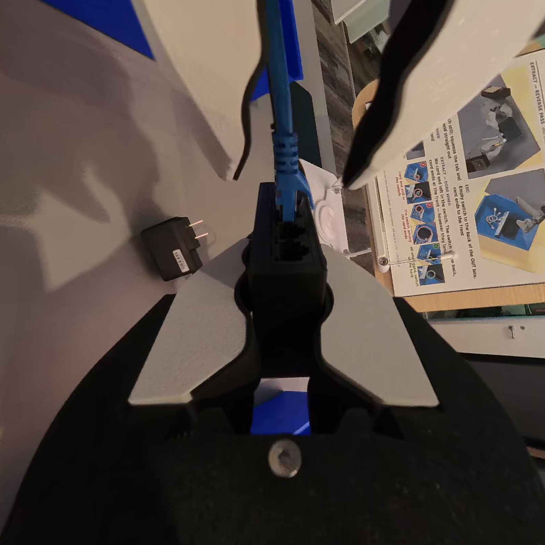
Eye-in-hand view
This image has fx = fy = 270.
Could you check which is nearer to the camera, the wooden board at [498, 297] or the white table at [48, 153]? The white table
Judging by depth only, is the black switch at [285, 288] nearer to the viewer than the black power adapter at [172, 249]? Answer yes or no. Yes
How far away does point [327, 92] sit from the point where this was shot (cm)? ~234.9 centimetres
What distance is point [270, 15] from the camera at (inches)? ~2.9 inches
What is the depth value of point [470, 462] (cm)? ~5.1 centimetres
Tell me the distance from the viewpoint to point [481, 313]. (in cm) ~427.6 centimetres
